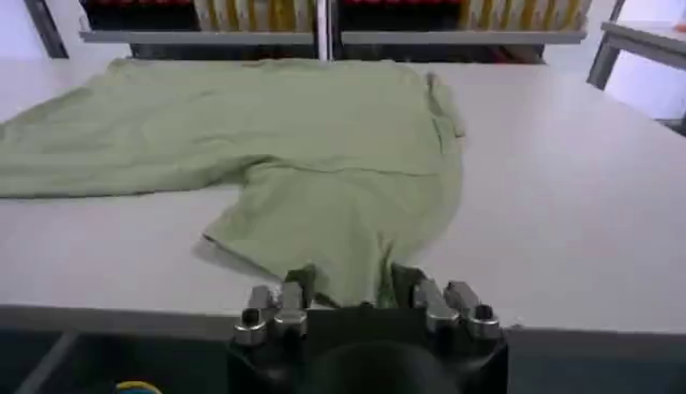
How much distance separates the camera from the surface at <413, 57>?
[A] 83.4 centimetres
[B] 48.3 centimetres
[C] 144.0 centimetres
C
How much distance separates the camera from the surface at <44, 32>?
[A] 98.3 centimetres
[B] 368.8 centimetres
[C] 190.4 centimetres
C
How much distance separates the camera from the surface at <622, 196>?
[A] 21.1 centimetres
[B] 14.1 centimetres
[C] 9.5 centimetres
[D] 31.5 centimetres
D
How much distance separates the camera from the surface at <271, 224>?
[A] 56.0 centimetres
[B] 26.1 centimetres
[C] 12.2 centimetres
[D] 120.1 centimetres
B
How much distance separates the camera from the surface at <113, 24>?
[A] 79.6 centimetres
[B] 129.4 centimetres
B
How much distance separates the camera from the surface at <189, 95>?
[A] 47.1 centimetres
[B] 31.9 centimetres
A
